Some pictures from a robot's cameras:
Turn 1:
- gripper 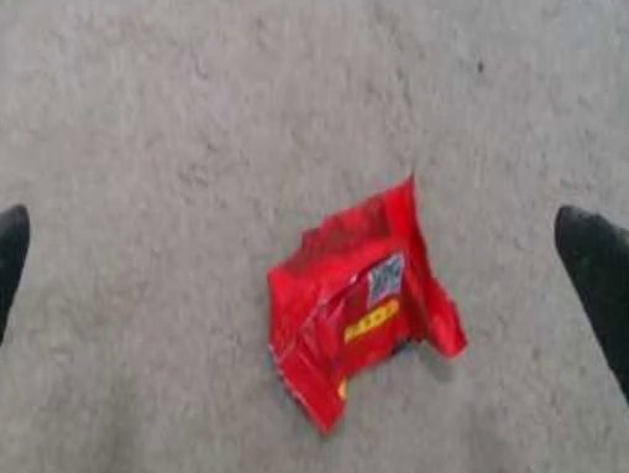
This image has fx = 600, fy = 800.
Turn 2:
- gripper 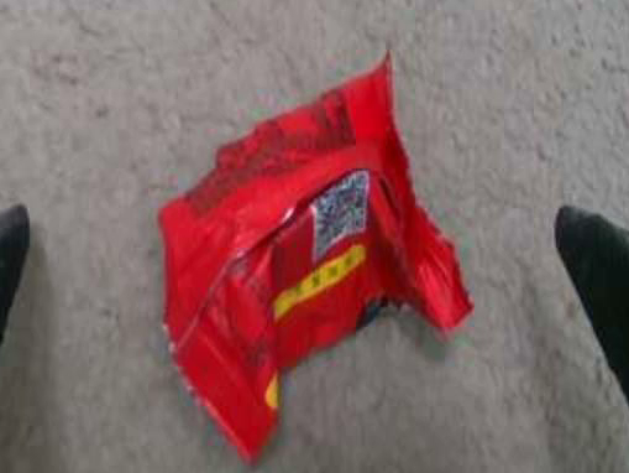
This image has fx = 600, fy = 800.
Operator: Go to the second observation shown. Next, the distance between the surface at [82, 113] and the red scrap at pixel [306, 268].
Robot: Just about 5.7 cm.
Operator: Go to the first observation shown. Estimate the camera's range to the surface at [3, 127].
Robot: Estimated at 18.6 cm.
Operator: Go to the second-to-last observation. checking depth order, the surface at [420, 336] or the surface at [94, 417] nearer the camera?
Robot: I'd say the surface at [94, 417].
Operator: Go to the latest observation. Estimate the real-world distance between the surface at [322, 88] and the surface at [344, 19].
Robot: I get 1.8 cm.
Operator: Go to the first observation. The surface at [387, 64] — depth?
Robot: 24.8 cm.
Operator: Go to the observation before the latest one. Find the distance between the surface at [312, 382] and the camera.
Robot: Estimated at 18.3 cm.
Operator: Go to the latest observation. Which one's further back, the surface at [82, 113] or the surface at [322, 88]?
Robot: The surface at [322, 88] is further away.
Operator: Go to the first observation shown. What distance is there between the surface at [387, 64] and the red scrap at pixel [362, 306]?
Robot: Around 9.1 cm, point to point.
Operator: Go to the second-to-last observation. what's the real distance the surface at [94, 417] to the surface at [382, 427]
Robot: approx 9.0 cm
